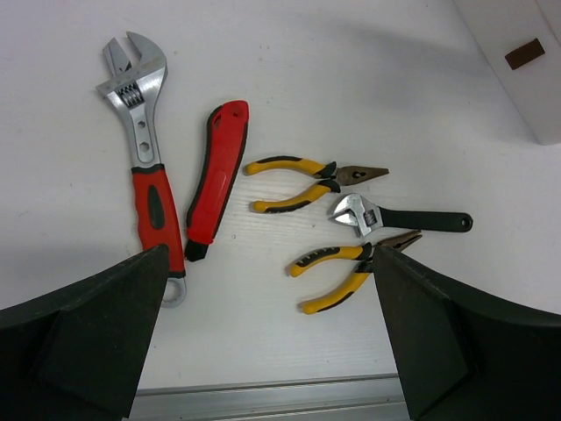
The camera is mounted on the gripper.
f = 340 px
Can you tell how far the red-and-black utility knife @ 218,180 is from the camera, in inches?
about 12.6 in
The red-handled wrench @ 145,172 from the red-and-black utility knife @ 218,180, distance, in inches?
about 2.6 in
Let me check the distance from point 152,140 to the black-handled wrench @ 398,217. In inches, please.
about 10.7 in
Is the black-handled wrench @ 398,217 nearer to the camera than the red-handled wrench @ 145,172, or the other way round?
the red-handled wrench
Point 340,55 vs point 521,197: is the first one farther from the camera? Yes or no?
no
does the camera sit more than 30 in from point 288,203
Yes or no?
no
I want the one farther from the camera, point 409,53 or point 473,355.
point 409,53
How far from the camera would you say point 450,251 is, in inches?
about 16.3 in
